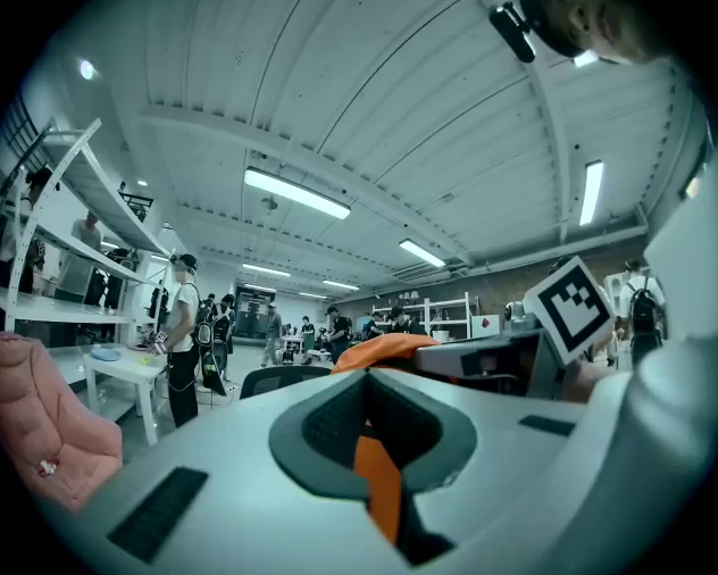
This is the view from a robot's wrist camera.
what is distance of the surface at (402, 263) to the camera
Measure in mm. about 4281 millimetres
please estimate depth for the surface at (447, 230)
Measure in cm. about 272.0 centimetres
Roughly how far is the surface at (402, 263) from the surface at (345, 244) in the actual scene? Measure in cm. about 159.3 centimetres
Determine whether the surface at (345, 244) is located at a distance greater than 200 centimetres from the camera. yes
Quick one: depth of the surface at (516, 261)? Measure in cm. about 266.8 centimetres
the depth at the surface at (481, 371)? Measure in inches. about 4.9 inches
